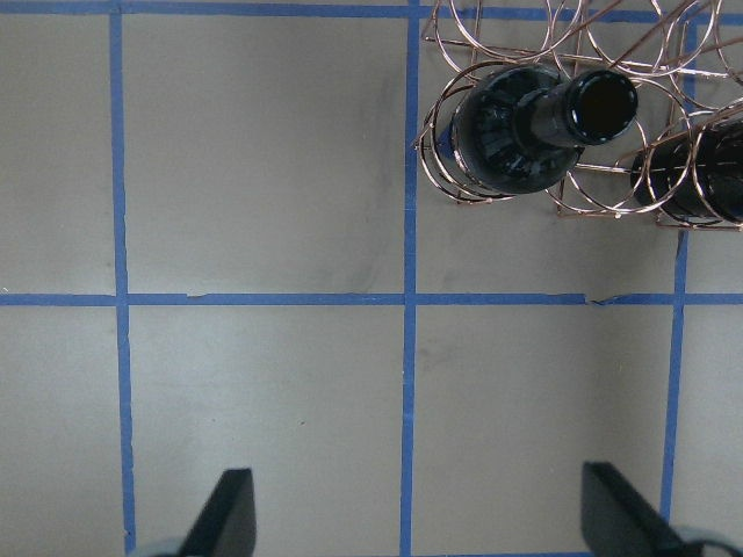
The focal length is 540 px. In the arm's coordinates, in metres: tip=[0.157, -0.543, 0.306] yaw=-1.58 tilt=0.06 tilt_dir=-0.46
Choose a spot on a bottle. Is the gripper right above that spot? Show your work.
Bottle: pixel (523, 127)
Spot straight below the gripper: (379, 333)
Error right in the picture ≈ 0.065 m
Error up in the picture ≈ 0.128 m
Picture right, in the arm's axes = (cos(yaw), sin(yaw)) = (cos(-1.58), sin(-1.58)) = (-0.009, -1.000)
Picture up, in the arm's axes = (-sin(yaw), cos(yaw)) = (1.000, -0.009)
Move = error right × picture right + error up × picture up = 0.065 × (-0.009, -1.000) + 0.128 × (1.000, -0.009) = (0.127, -0.066) m
Target = tip + move = (0.157, -0.543) + (0.127, -0.066) = (0.284, -0.609) m
Length of the move = √(0.127² + (-0.066)²) = 0.143 m
Lined up (within 0.02 m)? 0.143 ≥ 0.02, so no
